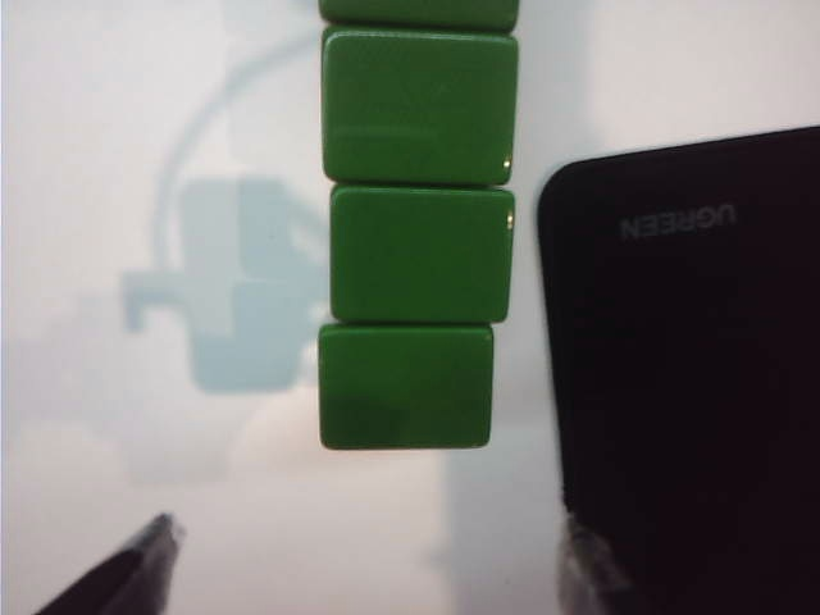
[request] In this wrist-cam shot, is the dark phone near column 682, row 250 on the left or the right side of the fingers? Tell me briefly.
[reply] Right!
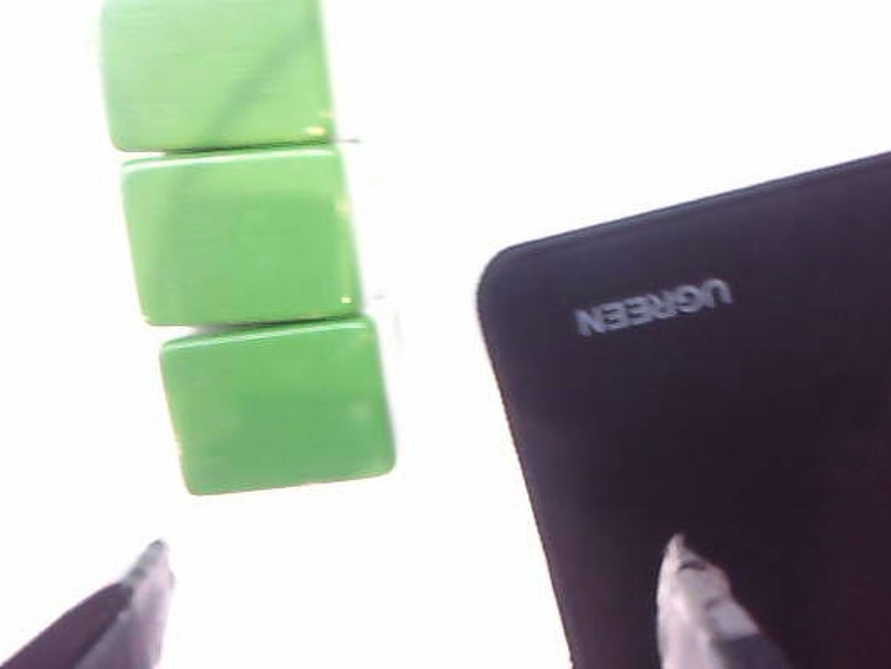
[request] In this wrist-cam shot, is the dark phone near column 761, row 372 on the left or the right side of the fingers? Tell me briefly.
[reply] Right!
